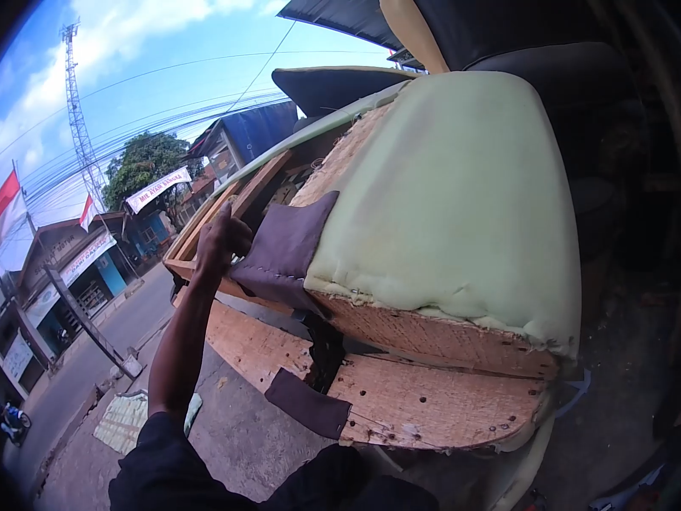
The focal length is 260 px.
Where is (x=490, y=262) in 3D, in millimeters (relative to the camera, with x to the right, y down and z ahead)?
(107, 5, 164)

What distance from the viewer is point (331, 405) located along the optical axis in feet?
1.004

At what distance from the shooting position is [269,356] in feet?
1.464

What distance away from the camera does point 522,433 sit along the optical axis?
157 millimetres

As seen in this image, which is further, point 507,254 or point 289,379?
point 289,379

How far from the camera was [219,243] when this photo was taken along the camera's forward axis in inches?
14.74

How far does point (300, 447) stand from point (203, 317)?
0.732 m

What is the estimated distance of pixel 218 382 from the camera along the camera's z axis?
49.83 inches

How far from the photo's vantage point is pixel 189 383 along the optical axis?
1.067 feet

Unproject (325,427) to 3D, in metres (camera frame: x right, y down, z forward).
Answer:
(-0.022, 0.225, 0.290)

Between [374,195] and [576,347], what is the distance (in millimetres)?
232

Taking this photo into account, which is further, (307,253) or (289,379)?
(289,379)

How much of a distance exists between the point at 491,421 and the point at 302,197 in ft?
1.283

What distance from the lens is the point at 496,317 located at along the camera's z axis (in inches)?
5.86

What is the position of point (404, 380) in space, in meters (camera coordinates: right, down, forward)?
(0.075, 0.148, 0.277)

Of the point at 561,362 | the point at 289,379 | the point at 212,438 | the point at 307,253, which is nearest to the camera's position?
the point at 561,362

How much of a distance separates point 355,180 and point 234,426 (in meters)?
1.212

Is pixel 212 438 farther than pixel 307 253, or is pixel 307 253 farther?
pixel 212 438

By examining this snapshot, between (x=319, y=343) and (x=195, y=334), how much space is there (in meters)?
0.201

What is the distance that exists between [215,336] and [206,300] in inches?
11.95

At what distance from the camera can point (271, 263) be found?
0.998 feet

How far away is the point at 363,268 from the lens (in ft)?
0.703

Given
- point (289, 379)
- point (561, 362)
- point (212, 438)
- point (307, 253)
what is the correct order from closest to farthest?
1. point (561, 362)
2. point (307, 253)
3. point (289, 379)
4. point (212, 438)
